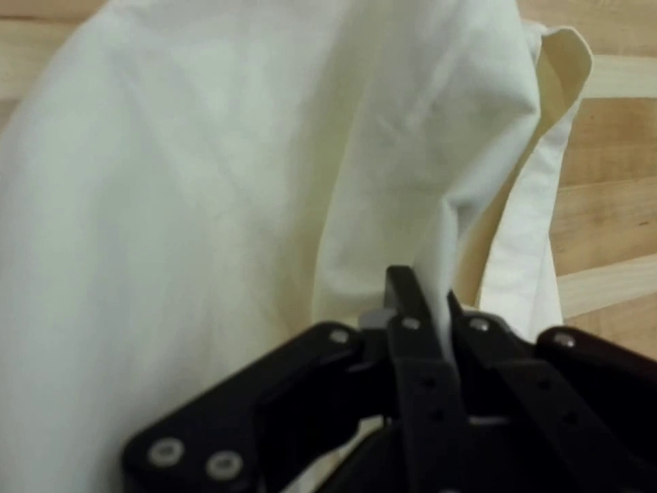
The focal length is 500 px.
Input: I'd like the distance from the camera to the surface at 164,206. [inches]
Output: 7.7 inches
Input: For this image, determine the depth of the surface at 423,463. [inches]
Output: 2.9 inches
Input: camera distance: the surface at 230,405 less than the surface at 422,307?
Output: yep
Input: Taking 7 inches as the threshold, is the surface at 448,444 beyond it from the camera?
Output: nope
